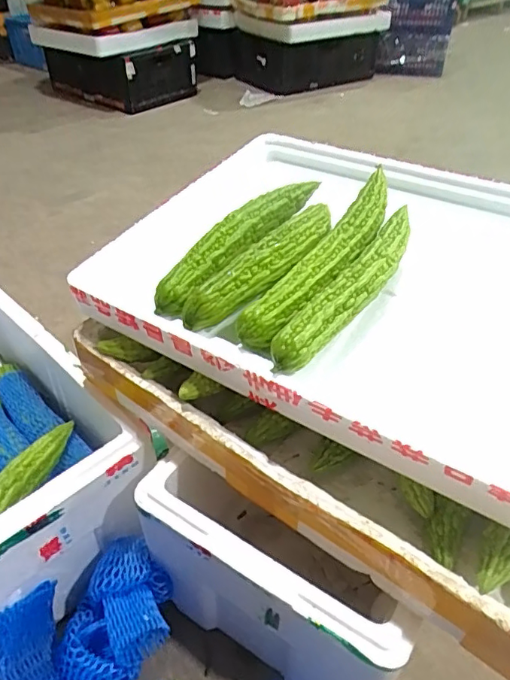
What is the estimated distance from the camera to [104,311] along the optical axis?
0.552m

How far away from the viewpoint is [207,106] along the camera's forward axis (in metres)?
2.351

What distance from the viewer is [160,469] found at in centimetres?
53.9

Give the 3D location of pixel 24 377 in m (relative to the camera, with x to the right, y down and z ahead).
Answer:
(-0.350, 0.058, 0.773)

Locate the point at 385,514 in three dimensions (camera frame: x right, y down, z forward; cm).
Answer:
(12.5, 16.7, 48.7)

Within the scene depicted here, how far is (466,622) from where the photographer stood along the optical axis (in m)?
0.387

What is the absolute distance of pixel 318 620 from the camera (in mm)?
435

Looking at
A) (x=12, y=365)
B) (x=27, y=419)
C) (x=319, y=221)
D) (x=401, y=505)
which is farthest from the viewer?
(x=12, y=365)

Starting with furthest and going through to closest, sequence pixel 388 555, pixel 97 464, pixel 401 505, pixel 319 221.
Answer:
pixel 319 221, pixel 97 464, pixel 401 505, pixel 388 555

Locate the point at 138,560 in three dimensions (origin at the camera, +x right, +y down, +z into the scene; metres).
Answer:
(-0.132, 0.249, 0.576)

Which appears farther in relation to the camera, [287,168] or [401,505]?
[287,168]

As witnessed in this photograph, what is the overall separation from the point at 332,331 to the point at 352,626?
256 mm

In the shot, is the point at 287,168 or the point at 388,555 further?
the point at 287,168

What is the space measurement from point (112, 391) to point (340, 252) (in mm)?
305

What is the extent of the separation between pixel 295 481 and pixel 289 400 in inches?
2.92

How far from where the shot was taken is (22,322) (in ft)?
2.363

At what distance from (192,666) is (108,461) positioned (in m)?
0.277

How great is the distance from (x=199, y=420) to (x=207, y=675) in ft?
1.087

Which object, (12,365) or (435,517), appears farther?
(12,365)

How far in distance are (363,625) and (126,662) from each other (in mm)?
261

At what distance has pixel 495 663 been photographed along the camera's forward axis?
1.267ft

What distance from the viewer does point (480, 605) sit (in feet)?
1.225

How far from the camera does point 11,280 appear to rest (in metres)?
1.116
